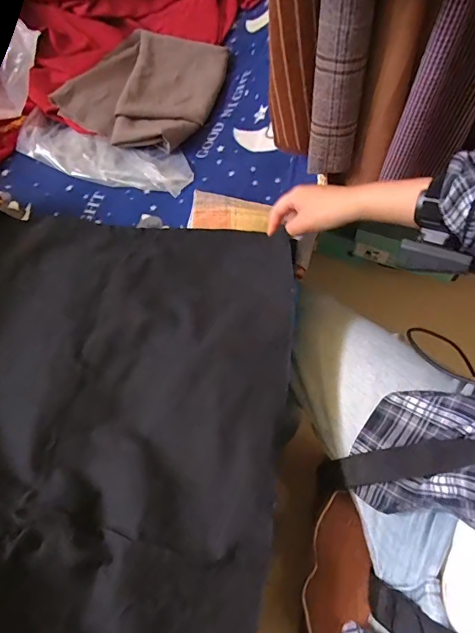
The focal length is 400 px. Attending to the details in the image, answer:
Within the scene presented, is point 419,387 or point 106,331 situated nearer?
point 419,387

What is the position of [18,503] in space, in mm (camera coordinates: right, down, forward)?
(-211, 180, 384)

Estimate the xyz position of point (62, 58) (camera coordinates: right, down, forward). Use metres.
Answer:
(-0.341, -0.505, 0.779)

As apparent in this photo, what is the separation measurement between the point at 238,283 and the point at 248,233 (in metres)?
0.078

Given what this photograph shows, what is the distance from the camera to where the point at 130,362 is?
481 mm

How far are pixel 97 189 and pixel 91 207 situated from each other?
0.035 m

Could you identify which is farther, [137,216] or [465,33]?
[137,216]

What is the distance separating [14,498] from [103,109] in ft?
2.158

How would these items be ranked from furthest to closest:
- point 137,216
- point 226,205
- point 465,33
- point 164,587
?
point 137,216, point 226,205, point 465,33, point 164,587

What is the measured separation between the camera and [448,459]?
36.7 cm

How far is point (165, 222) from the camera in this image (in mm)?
648

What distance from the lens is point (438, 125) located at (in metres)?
0.495

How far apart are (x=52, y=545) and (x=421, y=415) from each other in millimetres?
376

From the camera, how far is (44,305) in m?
0.510

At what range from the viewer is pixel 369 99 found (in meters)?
0.523

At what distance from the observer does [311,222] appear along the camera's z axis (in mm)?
470

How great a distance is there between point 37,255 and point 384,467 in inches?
19.68

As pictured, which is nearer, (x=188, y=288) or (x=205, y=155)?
(x=188, y=288)

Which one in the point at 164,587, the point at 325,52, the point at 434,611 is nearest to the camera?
the point at 434,611

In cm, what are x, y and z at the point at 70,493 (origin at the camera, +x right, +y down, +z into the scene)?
(-16.7, 17.8, 39.9)

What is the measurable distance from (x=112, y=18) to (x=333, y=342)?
796mm

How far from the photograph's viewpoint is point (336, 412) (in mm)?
471

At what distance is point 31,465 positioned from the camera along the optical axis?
41.4cm
